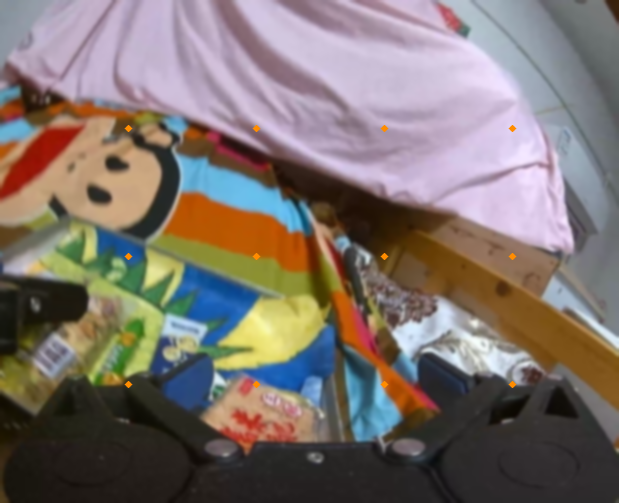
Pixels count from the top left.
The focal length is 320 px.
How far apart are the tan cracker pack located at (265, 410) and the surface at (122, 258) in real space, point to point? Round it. 26 cm
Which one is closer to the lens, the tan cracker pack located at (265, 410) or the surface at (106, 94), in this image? the tan cracker pack located at (265, 410)
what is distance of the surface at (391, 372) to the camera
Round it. 30 cm
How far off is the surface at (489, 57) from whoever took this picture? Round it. 62 cm
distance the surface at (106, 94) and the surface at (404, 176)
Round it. 68 cm
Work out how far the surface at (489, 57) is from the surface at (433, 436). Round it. 90 cm
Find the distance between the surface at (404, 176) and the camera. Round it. 63 cm
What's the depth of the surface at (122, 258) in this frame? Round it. 34 cm
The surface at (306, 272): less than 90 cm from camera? yes
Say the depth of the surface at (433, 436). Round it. 6 cm
